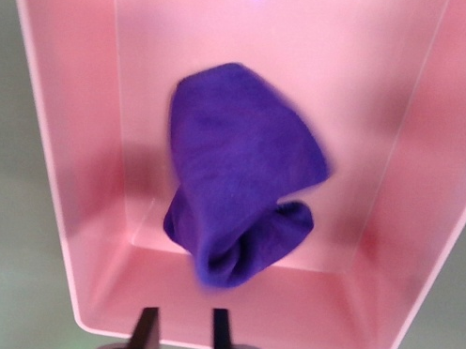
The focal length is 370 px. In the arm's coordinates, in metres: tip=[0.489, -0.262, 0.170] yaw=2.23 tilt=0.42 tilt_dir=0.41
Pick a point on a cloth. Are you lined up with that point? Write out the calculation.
Cloth: pixel (238, 187)
Spot straight below the gripper: (210, 208)
Offset right in the picture ≈ 0.018 m
Offset up in the picture ≈ 0.013 m
Picture right, in the arm's axes = (cos(yaw), sin(yaw)) = (cos(2.23), sin(2.23)) = (-0.612, 0.790)
Picture up, in the arm's axes = (-sin(yaw), cos(yaw)) = (-0.790, -0.612)
Move = offset right * picture right + offset up * picture up = 0.018 * (-0.612, 0.790) + 0.013 * (-0.790, -0.612) = (-0.021, 0.006) m
Goal = tip + move = (0.489, -0.262) + (-0.021, 0.006) = (0.468, -0.256) m
Distance to move = sqrt((-0.021)^2 + 0.006^2) = 0.022 m
Lined up (within 0.02 m)? 0.022 >= 0.02, so no
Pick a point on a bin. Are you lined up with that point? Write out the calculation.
Bin: pixel (88, 281)
Spot straight below the gripper: (210, 208)
Offset right in the picture ≈ -0.098 m
Offset up in the picture ≈ -0.069 m
Picture right, in the arm's axes = (cos(yaw), sin(yaw)) = (cos(2.23), sin(2.23)) = (-0.612, 0.790)
Picture up, in the arm's axes = (-sin(yaw), cos(yaw)) = (-0.790, -0.612)
Move = offset right * picture right + offset up * picture up = -0.098 * (-0.612, 0.790) + (-0.069) * (-0.790, -0.612) = (0.114, -0.035) m
Goal = tip + move = (0.489, -0.262) + (0.114, -0.035) = (0.603, -0.297) m
Distance to move = sqrt(0.114^2 + (-0.035)^2) = 0.119 m
Lined up (within 0.02 m)? 0.119 >= 0.02, so no
